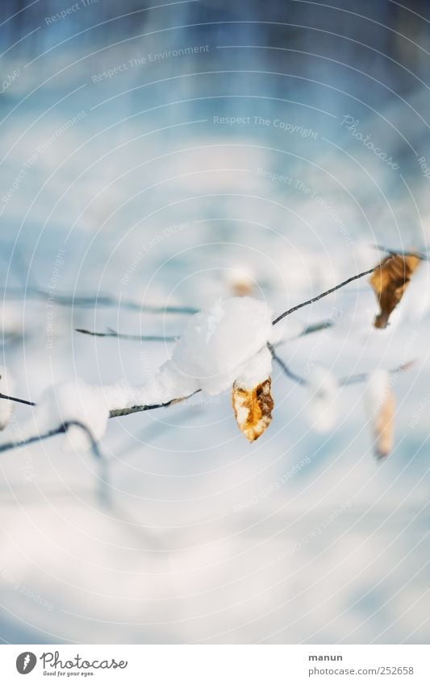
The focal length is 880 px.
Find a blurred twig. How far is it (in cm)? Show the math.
Location: (127, 336)
Edges: (76, 331), (177, 339)
Span in pixels = sqrt((177 - 76)^2 + (339 - 331)^2) = 101 px
Actual span: about 6.4 cm
Depth = focal length * actual span / span in pixels = 880 * 6.4 / 101 = 55.8 cm
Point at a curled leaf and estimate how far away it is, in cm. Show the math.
Location: (391, 283)
Edges: (375, 327), (402, 254)
Span in pixels = sqrt((402 - 375)^2 + (327 - 254)^2) = 78 px
Actual span: about 4.9 cm
Depth = focal length * actual span / span in pixels = 880 * 4.9 / 78 = 55.3 cm
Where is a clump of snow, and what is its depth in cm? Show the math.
Location: (222, 342)
Edges: (179, 377), (265, 304)
Span in pixels = sqrt((265 - 179)^2 + (377 - 304)^2) = 113 px
Actual span: about 7.2 cm
Depth = focal length * actual span / span in pixels = 880 * 7.2 / 113 = 56.1 cm
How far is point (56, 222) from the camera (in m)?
0.557
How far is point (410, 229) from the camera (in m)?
0.560
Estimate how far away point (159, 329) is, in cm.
55.6
